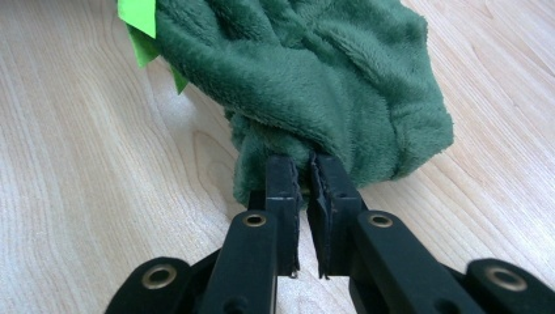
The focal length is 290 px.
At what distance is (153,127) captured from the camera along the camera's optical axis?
15.0 centimetres

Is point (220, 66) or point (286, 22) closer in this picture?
point (220, 66)

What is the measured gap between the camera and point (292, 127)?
9.3 centimetres

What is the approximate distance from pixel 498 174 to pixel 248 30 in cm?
18.2

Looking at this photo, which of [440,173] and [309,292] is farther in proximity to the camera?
[440,173]

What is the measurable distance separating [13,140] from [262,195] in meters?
0.132

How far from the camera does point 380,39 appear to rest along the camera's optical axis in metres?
0.116

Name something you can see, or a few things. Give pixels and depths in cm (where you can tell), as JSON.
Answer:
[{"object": "cloth", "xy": [314, 72], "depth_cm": 9.7}, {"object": "bright green tag", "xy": [140, 20]}]

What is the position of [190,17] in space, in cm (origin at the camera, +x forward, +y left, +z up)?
(9.4, 2.9, 4.6)

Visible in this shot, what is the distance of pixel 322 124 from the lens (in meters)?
0.094

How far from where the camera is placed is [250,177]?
0.101 m

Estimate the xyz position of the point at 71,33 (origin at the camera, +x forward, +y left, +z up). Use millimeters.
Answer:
(165, 120, 72)

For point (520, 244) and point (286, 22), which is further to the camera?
point (520, 244)

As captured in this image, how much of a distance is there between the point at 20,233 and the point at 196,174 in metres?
0.076

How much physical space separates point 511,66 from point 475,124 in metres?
0.080

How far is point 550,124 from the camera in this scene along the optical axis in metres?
0.209

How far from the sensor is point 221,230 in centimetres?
13.4

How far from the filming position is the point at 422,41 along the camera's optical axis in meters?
0.120
